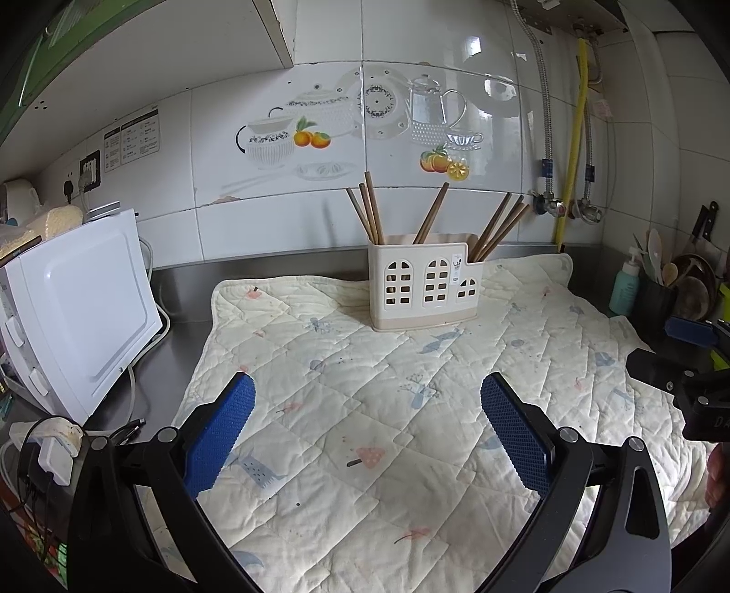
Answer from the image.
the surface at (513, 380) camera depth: 32.3 centimetres.
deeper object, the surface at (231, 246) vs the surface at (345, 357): The surface at (231, 246).
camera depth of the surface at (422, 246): 40.0 centimetres.
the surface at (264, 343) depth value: 42.3 centimetres.
